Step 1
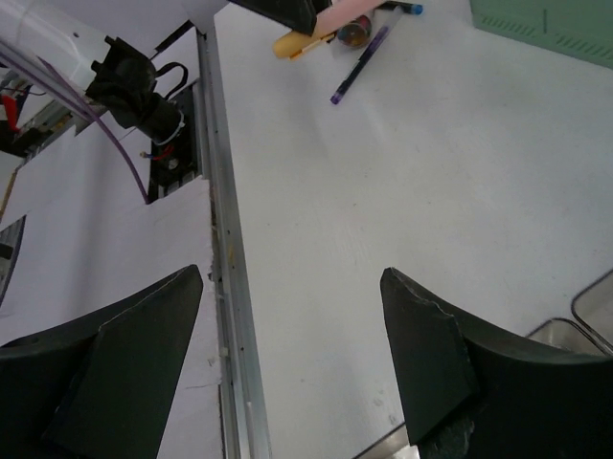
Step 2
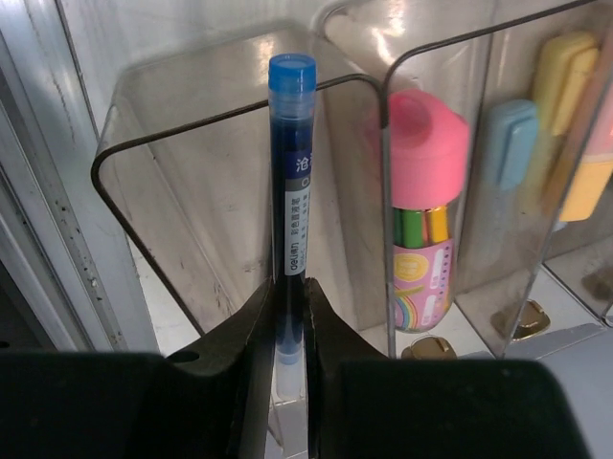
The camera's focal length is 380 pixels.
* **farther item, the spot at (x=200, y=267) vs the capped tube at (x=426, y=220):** The spot at (x=200, y=267).
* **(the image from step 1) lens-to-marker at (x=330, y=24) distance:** 25.0 cm.
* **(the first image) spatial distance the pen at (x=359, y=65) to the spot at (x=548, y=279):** 31.4 cm.
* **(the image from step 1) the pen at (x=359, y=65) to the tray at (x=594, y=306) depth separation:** 20.4 cm.
